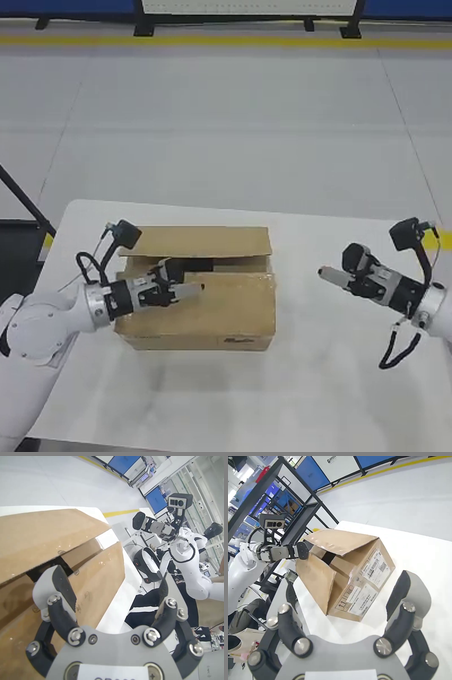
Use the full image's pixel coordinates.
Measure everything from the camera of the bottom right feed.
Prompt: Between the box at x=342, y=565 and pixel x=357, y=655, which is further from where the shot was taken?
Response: box at x=342, y=565

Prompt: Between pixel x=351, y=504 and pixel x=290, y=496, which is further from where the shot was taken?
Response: pixel x=290, y=496

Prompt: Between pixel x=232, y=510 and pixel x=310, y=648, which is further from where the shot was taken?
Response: pixel x=232, y=510

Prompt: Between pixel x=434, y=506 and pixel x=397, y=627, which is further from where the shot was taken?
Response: pixel x=434, y=506

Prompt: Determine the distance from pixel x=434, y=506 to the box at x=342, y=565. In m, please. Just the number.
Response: 1.362

